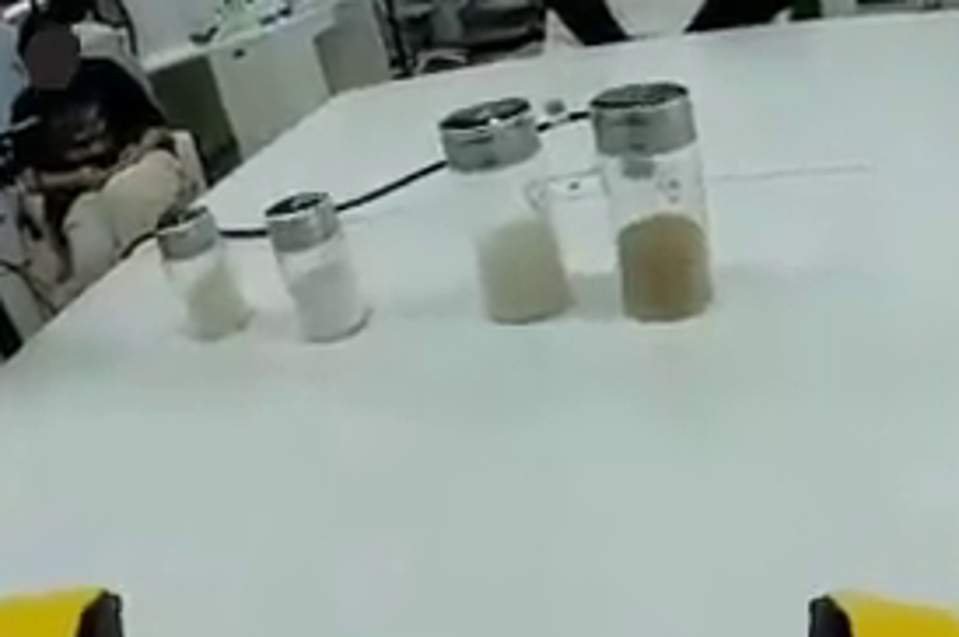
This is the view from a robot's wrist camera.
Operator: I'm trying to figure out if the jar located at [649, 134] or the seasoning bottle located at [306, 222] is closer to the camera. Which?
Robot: That would be the jar.
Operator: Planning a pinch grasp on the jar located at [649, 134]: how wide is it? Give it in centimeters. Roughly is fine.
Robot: 5 centimeters wide.
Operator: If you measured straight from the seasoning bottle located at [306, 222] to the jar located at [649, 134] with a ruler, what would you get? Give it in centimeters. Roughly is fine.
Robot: That's roughly 21 centimeters.
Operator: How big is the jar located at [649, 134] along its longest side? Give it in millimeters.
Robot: around 131 millimeters
